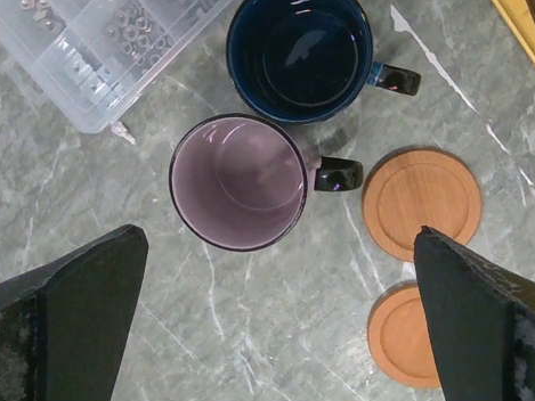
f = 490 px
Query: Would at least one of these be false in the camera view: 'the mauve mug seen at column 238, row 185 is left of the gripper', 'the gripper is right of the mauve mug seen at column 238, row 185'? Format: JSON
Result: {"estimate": "no"}
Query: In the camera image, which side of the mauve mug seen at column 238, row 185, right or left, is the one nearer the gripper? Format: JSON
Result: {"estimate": "right"}
